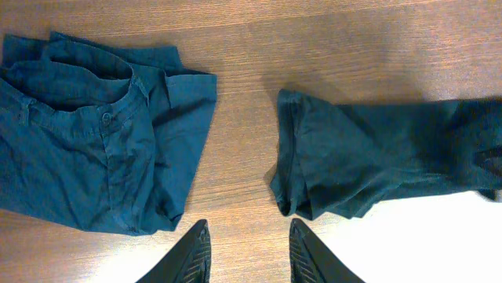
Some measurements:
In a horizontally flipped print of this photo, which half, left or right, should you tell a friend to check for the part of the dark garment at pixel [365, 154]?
left
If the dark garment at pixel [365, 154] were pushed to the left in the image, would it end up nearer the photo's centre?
yes
